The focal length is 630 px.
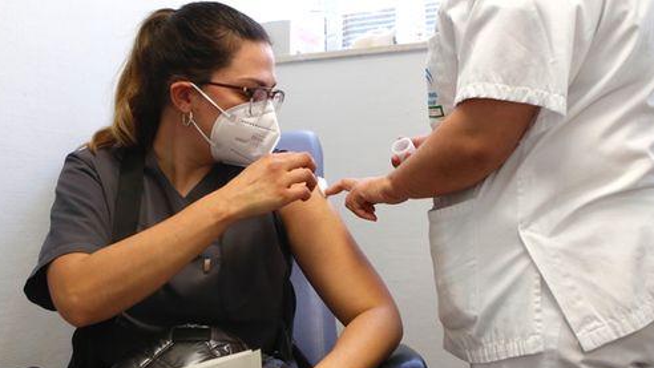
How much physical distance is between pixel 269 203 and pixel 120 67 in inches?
36.1

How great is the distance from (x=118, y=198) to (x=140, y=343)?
0.25m

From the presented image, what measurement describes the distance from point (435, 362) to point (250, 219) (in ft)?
2.90

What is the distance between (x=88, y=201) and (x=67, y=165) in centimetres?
10

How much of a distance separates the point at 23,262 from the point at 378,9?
5.00 ft

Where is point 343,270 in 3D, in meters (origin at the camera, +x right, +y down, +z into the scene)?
(0.03, 0.15, 1.12)

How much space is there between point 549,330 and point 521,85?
1.03 feet

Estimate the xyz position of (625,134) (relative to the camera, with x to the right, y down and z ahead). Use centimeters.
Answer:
(39, -7, 84)

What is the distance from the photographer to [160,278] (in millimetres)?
959

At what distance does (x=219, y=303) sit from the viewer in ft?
3.56

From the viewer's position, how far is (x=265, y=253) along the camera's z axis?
1133 mm

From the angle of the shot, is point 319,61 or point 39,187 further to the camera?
point 319,61

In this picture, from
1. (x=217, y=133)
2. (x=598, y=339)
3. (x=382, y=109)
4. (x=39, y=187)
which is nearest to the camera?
(x=598, y=339)

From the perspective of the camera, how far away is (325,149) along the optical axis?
189 cm

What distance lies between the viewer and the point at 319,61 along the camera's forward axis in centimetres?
188

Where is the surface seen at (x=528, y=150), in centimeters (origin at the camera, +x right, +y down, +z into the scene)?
(27, -5, 87)

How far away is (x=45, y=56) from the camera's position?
57.2 inches

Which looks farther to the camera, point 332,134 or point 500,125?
point 332,134

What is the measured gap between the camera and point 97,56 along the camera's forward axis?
1.61 meters

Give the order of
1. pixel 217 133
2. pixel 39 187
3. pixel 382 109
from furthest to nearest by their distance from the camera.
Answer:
pixel 382 109
pixel 39 187
pixel 217 133

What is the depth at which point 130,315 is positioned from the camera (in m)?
1.08

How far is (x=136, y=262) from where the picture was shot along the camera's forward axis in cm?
95

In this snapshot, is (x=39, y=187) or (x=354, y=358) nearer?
(x=354, y=358)
